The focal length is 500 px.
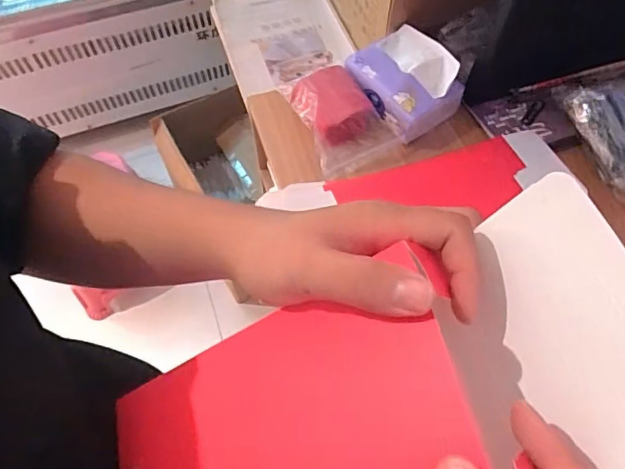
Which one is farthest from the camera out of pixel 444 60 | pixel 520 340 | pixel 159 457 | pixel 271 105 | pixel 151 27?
pixel 151 27

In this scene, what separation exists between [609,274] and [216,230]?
178mm

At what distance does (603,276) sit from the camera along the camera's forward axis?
198mm

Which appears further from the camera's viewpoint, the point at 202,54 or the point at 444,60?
the point at 202,54

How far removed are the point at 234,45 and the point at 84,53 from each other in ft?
2.074

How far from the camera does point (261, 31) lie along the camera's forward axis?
81.8 centimetres

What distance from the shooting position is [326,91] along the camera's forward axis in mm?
628

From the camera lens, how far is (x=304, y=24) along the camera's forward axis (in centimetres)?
81.1

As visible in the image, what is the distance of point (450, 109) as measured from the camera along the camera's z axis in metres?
0.641

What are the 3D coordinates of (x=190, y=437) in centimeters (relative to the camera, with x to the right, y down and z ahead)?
(-5.7, 9.5, 25.3)

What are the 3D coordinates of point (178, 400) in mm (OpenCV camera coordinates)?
(-66, 80, 260)

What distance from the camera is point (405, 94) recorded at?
0.602 meters

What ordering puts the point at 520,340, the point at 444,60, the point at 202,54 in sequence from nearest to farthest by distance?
the point at 520,340 < the point at 444,60 < the point at 202,54

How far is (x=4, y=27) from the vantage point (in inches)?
43.59

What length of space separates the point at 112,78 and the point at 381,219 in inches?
52.00

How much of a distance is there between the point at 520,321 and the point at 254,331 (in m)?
0.122

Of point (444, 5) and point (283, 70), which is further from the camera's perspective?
point (283, 70)

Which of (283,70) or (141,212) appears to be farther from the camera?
(283,70)

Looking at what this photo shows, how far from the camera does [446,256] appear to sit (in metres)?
0.219

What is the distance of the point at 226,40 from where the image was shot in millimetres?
813

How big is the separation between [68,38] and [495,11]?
3.467ft

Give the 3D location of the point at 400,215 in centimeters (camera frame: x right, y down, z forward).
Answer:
(4.0, -0.9, 22.3)

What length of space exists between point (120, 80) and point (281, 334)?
1311mm
